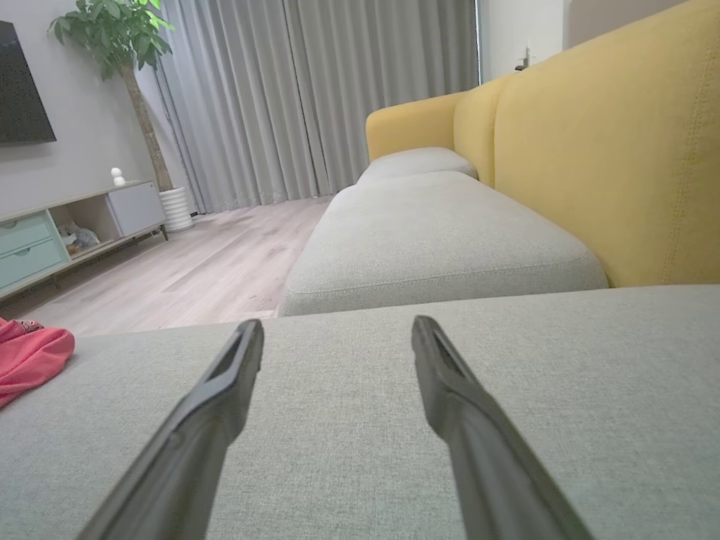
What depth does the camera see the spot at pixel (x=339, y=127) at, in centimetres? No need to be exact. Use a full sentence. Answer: From where the picture was taken, the spot at pixel (x=339, y=127) is about 355 centimetres away.
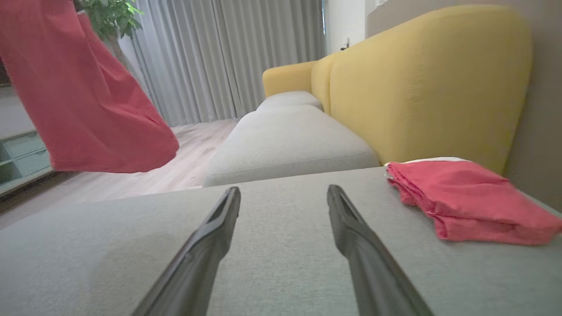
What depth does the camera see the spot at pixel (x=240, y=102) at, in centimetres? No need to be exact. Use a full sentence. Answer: From where the picture was taken, the spot at pixel (x=240, y=102) is about 360 centimetres away.
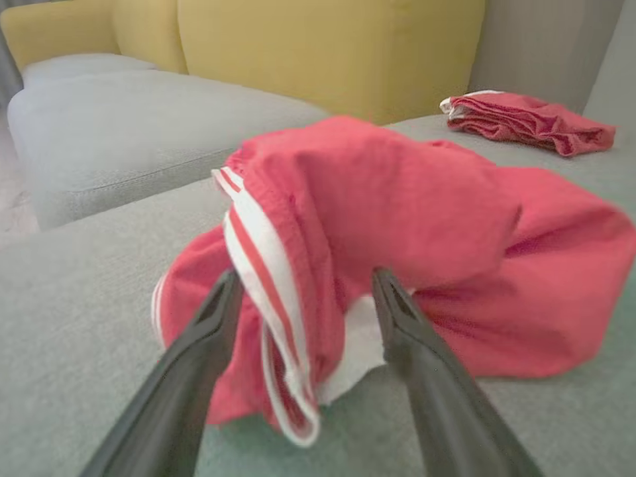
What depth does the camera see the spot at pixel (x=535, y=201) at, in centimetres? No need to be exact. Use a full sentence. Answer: From where the picture was taken, the spot at pixel (x=535, y=201) is about 17 centimetres away.
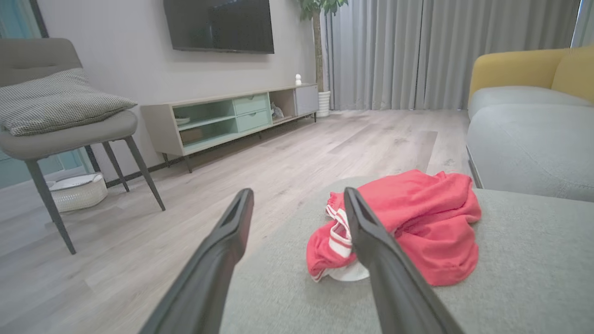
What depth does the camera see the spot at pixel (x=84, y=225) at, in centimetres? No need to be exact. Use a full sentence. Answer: From where the picture was taken, the spot at pixel (x=84, y=225) is about 113 centimetres away.
